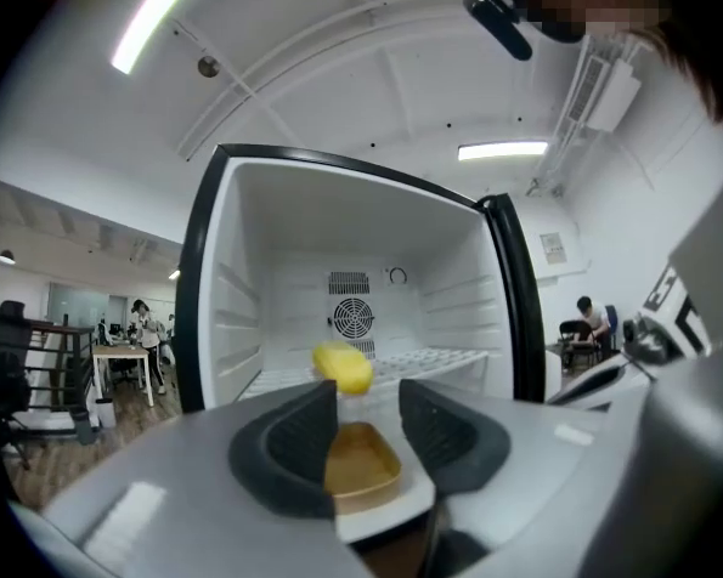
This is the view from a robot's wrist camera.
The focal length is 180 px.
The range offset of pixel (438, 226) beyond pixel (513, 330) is 69 mm.
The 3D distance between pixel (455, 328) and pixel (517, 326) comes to 121 mm.
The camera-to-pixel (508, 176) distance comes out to 2533 mm.
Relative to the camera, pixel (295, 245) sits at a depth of 337 mm.
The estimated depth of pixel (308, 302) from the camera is 351 mm.
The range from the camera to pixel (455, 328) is 340 mm.
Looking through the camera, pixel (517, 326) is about 236 mm away.
